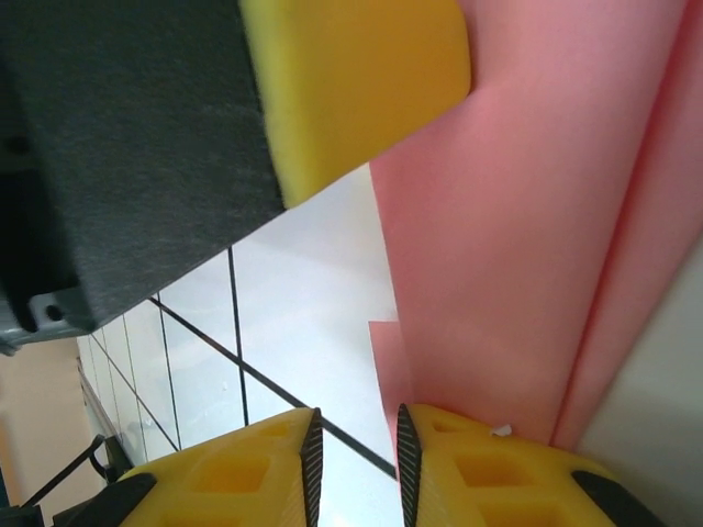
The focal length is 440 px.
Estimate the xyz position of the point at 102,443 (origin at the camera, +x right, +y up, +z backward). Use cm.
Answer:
(-26.6, -18.8, -46.1)

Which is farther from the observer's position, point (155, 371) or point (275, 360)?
point (155, 371)

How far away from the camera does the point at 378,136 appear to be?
0.201 ft

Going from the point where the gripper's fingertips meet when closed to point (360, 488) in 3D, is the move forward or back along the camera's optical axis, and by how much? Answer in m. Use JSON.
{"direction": "forward", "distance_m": 0.030}

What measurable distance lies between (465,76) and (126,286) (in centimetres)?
6.1

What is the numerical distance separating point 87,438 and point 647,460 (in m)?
0.785

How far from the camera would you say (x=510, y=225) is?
0.074 metres

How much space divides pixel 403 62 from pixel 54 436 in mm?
773

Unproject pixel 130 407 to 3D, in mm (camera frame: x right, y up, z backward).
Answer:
(-193, -122, -376)

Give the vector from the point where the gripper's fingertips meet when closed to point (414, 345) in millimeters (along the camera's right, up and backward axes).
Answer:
(12, 17, -3)

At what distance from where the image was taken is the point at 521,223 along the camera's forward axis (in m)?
0.073

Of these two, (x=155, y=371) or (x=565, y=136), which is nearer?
(x=565, y=136)

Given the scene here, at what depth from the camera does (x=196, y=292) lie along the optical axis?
0.197 metres

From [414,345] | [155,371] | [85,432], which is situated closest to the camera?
[414,345]

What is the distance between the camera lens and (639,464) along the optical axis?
6.5 cm

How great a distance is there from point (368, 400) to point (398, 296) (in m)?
0.033

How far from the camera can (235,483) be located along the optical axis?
71 mm

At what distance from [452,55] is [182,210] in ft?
0.153

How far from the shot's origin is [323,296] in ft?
0.395

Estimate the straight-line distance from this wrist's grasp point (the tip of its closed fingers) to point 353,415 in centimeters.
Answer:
2.7

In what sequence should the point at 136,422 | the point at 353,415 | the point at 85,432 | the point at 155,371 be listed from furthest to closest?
the point at 85,432, the point at 136,422, the point at 155,371, the point at 353,415

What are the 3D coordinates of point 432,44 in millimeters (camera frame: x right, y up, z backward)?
(12, 33, -64)

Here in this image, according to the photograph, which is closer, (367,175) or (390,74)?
(390,74)

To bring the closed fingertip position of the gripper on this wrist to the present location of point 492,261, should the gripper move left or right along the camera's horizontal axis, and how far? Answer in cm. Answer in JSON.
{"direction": "right", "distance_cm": 2.3}

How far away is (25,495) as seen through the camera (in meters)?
0.623

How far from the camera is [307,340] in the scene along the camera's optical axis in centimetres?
13.1

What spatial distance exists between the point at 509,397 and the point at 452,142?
1.91 inches
